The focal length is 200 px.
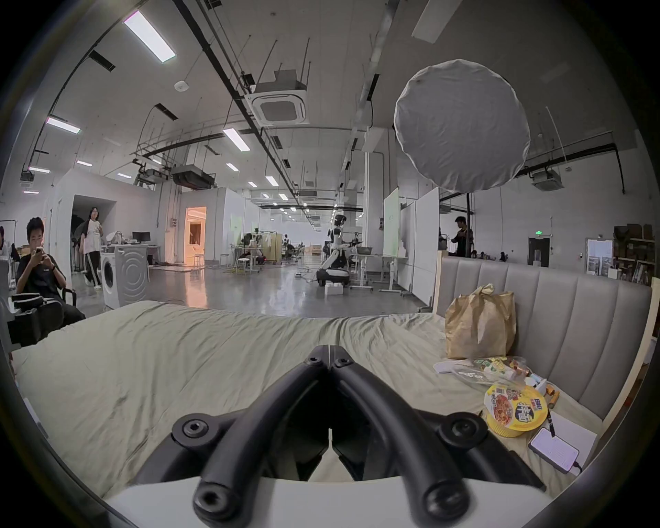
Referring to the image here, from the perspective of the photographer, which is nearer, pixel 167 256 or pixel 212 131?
pixel 212 131

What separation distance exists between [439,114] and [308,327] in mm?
1332

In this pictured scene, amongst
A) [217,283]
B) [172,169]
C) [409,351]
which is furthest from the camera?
[172,169]

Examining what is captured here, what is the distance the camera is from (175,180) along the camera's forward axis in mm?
5127

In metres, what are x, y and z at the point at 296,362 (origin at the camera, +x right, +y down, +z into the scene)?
(-0.110, 0.321, 0.583)

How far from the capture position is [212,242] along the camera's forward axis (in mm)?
6362

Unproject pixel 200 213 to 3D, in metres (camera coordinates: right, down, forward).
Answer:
(-5.060, -1.972, 6.389)

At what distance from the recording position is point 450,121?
2.456 feet

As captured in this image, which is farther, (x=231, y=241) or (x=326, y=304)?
(x=231, y=241)

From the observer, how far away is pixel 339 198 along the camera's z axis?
7.410 meters

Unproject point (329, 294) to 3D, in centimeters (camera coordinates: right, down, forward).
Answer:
(-2.0, 53.7, 352.3)

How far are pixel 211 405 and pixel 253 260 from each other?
6.174 m

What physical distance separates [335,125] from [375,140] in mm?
2309

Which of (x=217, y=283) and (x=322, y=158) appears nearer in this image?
(x=217, y=283)

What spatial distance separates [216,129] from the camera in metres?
4.192

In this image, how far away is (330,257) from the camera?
4188 millimetres

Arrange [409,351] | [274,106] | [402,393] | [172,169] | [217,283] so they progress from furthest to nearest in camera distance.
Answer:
[172,169], [217,283], [274,106], [409,351], [402,393]

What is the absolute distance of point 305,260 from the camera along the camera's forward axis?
701.9cm

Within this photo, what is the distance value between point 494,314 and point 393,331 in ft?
1.496

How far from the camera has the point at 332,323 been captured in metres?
0.941

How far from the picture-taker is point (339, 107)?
14.117 feet

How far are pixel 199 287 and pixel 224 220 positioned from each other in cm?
364.9

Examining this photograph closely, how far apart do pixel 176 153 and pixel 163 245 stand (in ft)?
11.435
